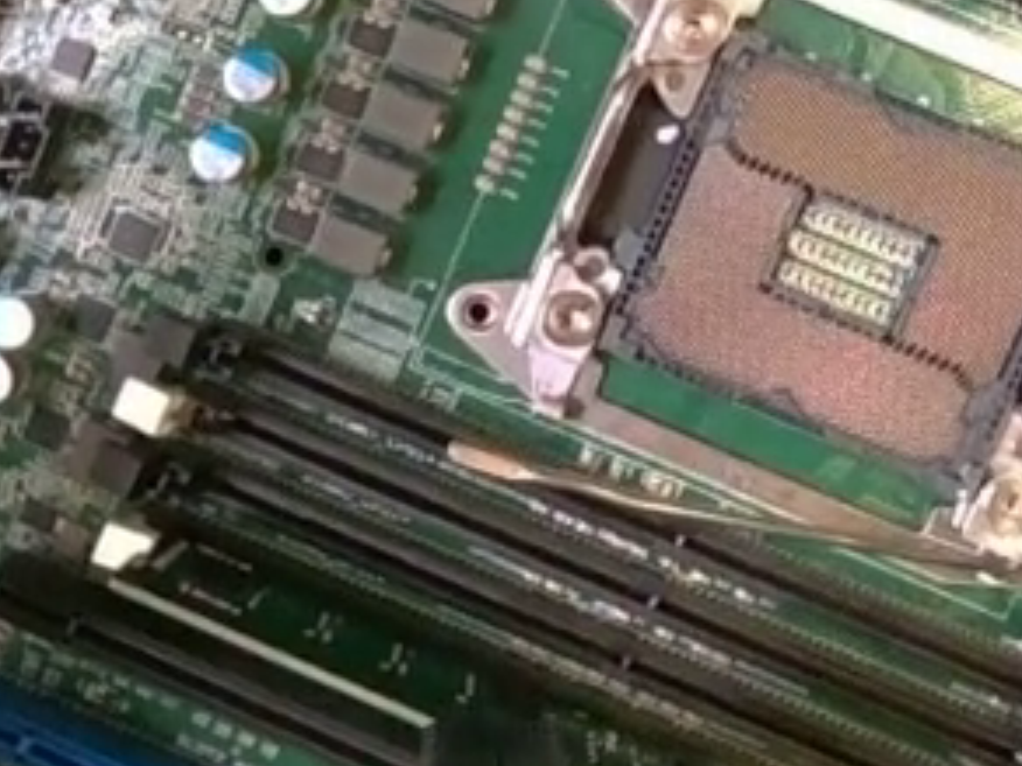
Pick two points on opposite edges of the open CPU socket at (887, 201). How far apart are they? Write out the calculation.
Actual span ≈ 7.7 cm
Edges: (762, 505), (961, 24)
Span in pixels = √((961 - 762)² + (505 - 24)²) = 521 px
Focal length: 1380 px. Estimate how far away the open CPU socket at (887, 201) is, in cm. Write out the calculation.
Depth = focal length · actual span / span in pixels = 1380 · 7.7 / 521 = 20.4 cm
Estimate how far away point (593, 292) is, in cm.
20.3
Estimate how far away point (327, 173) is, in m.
0.211
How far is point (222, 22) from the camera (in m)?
0.212
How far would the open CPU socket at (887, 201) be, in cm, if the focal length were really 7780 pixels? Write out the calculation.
Depth = focal length · actual span / span in pixels = 7780 · 7.7 / 521 = 115.0 cm
